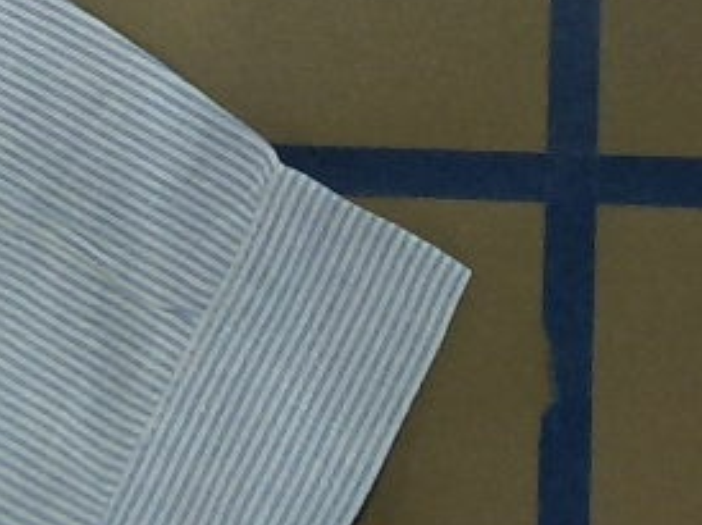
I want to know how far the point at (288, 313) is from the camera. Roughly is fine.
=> 9 inches
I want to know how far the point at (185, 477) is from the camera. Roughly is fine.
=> 9 inches
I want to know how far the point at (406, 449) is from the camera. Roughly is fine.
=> 9 inches
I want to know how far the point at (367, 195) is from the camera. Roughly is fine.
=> 9 inches
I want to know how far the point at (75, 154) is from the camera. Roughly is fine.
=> 9 inches
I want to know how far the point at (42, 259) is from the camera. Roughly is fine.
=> 9 inches
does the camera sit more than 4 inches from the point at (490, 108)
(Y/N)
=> Y
